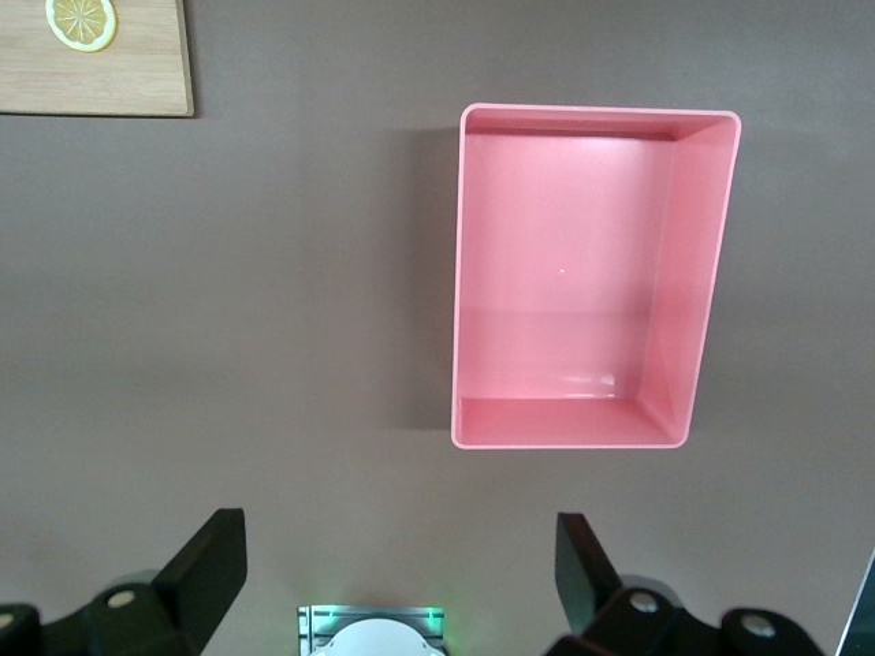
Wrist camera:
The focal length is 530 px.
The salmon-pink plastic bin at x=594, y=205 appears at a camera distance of 56.1 centimeters.
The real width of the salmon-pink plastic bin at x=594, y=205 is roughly 25.2 centimeters.
